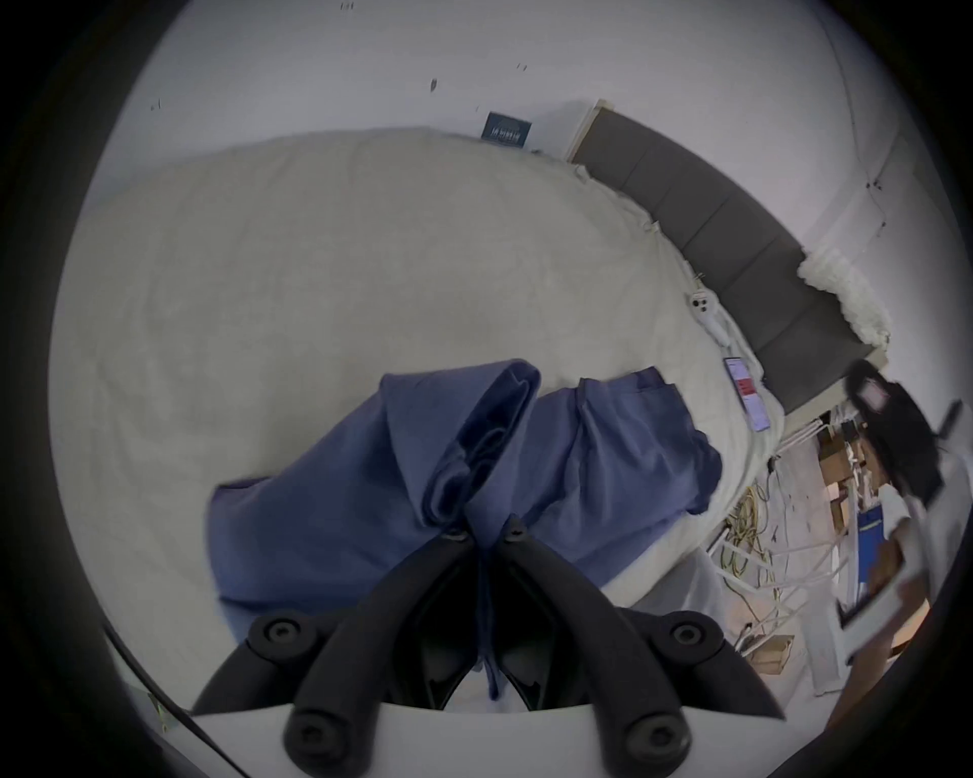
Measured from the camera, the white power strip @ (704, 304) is 455 mm away.
